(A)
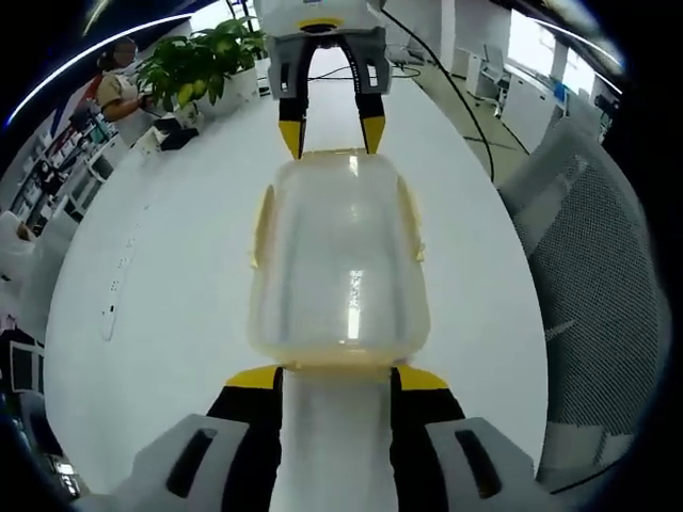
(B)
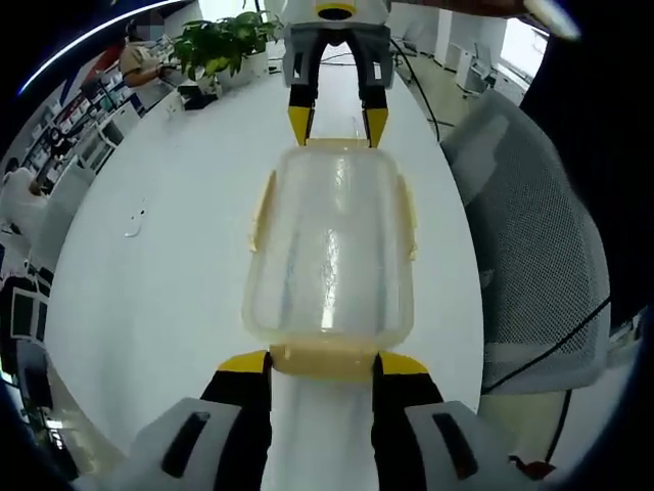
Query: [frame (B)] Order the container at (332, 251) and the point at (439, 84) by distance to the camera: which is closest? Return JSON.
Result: {"result": "container at (332, 251)"}
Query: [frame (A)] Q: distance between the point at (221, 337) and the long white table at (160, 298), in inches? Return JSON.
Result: {"result_in": 4.6}
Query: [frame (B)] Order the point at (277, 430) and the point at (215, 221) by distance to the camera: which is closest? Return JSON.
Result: {"result": "point at (277, 430)"}
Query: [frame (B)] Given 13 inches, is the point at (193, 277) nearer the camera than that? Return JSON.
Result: {"result": true}
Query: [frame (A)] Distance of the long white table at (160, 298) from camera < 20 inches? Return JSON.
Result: {"result": true}
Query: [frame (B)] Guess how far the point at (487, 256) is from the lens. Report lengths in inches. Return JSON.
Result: {"result_in": 10.2}
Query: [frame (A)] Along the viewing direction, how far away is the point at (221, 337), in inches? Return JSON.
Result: {"result_in": 7.5}
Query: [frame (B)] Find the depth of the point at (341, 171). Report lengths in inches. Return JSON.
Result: {"result_in": 7.4}
